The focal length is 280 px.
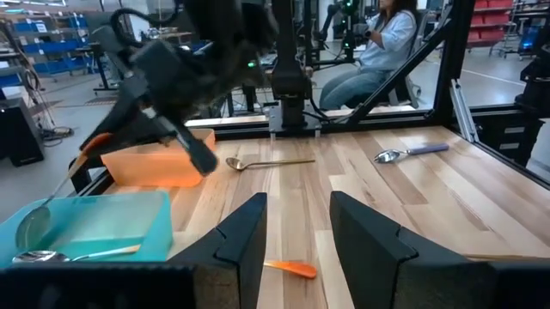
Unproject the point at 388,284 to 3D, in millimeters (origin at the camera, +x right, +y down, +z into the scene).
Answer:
(26, 30, 64)

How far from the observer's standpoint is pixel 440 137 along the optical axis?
61.0 cm

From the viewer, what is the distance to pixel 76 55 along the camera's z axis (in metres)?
4.87

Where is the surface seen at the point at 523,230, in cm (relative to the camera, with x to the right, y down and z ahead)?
(30.7, 9.1, 34.2)

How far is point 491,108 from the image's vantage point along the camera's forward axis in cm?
69.5

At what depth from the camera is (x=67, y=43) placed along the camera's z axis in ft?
15.46

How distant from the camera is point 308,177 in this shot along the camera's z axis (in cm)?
49.7

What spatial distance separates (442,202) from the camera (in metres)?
0.41

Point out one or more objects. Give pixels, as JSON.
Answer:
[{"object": "orange-handled spoon", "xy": [51, 197]}]

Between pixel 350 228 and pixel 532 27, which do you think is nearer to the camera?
pixel 350 228

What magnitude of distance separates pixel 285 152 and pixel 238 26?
0.34 meters

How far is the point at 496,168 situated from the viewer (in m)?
0.48

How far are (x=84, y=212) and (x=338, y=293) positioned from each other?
341mm

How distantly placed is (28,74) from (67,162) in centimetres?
240.2

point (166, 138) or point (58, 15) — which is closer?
point (166, 138)

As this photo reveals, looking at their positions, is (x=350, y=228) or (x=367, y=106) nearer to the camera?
(x=350, y=228)

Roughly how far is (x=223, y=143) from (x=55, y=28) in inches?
221.50

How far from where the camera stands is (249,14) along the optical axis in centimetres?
31.6
